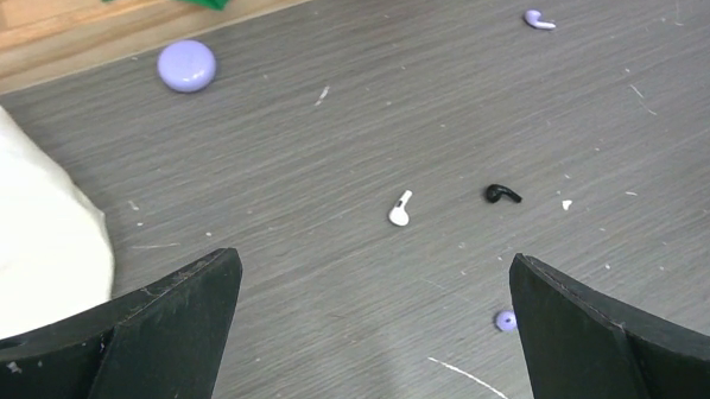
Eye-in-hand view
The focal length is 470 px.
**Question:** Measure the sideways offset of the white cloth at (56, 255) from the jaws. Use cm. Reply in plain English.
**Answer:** Estimate: 22 cm to the left.

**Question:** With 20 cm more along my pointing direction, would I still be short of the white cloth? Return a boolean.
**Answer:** false

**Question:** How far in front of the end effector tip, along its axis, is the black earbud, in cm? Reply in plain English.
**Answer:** About 18 cm.

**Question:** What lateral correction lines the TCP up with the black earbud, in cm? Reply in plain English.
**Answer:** 10 cm to the right, approximately.

